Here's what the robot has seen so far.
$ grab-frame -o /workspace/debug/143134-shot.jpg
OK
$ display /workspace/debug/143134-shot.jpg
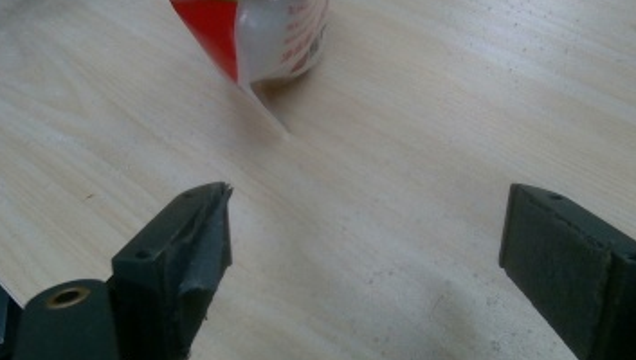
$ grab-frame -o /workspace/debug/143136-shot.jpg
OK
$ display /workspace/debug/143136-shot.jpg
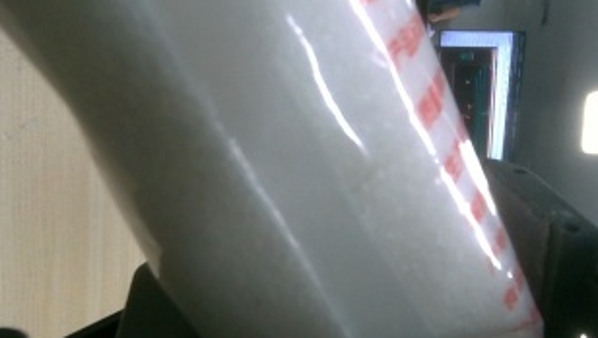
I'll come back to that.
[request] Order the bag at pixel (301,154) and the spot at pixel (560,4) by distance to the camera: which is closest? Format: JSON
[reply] {"result": "bag at pixel (301,154)"}
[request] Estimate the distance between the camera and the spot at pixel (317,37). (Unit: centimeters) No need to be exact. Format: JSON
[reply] {"result_cm": 5}
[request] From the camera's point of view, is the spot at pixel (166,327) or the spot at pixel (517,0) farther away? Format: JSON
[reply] {"result": "spot at pixel (517,0)"}
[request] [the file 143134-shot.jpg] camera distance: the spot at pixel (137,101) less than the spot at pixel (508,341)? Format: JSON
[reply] {"result": false}
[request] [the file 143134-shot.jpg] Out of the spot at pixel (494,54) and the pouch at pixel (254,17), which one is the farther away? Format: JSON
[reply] {"result": "spot at pixel (494,54)"}
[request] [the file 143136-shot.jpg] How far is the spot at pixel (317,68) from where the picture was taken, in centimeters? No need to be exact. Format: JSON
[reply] {"result_cm": 5}
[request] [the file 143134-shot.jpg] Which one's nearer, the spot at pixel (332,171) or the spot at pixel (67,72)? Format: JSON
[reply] {"result": "spot at pixel (332,171)"}
